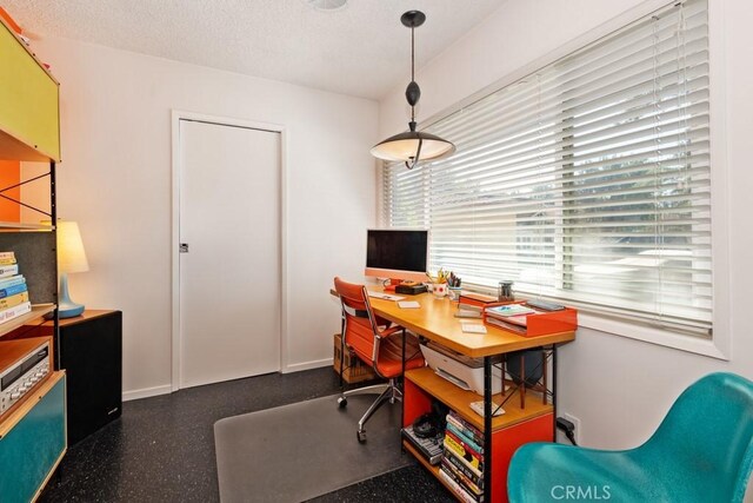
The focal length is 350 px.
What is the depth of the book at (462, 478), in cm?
153.3
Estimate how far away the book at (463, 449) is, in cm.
154.7
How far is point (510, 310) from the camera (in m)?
1.66
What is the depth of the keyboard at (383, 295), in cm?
239.5
